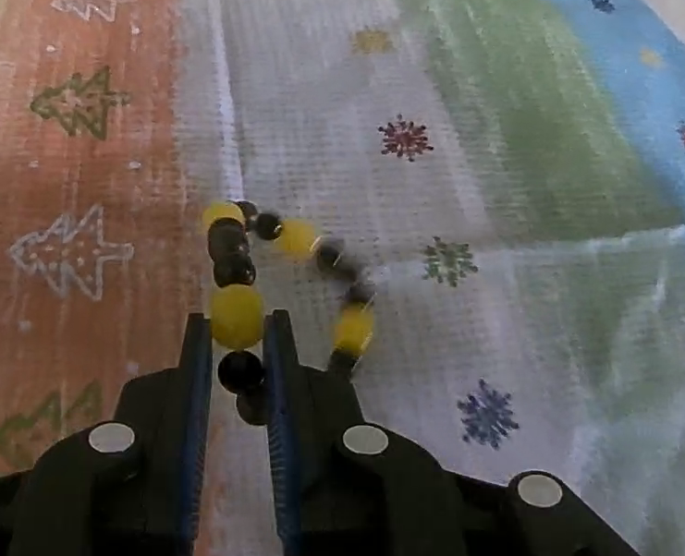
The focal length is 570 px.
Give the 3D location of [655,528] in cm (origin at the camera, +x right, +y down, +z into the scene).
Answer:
(12.2, 9.8, 17.7)

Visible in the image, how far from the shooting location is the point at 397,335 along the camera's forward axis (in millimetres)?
190

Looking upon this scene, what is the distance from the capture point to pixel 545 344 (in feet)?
0.662

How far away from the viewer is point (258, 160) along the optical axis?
21.0cm

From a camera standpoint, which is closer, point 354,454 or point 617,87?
point 354,454

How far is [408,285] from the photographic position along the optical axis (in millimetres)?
199

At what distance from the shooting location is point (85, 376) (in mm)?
158

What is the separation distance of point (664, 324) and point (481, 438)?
107 mm

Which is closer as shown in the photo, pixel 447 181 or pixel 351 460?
pixel 351 460

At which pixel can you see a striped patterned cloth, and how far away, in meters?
(503, 46), 0.281 meters

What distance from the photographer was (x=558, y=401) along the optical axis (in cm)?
19.3

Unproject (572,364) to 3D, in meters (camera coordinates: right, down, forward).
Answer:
(0.087, 0.034, 0.201)

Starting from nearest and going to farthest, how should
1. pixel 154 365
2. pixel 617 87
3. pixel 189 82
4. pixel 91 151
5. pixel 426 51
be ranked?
pixel 154 365, pixel 91 151, pixel 189 82, pixel 426 51, pixel 617 87

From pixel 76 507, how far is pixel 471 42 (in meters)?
0.282

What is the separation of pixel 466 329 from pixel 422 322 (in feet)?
0.054

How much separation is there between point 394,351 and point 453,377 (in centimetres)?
2.2

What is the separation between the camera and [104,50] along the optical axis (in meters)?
0.220

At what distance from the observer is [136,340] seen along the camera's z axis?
6.57 inches
